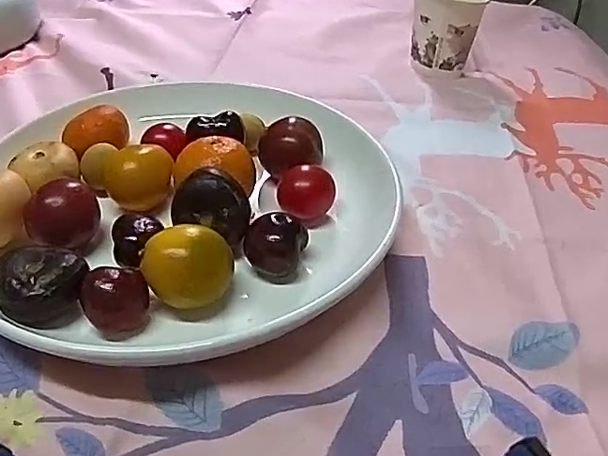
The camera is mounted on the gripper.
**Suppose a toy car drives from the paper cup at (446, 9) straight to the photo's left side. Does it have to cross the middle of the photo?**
yes

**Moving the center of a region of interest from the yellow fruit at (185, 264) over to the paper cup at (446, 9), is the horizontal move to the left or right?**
right

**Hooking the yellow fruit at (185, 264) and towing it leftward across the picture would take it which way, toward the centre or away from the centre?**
away from the centre

